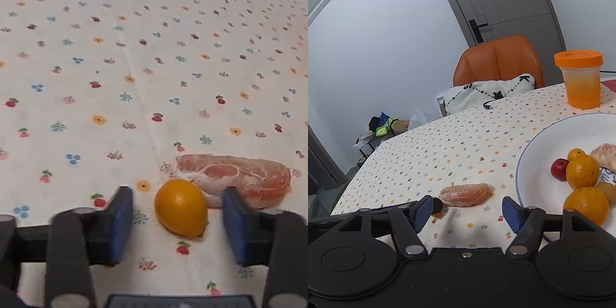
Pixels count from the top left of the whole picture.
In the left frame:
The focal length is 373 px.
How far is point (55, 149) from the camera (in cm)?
18.7
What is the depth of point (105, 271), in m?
0.146
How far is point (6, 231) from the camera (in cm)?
8.6
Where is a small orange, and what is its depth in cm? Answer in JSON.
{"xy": [182, 207], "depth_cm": 16.3}
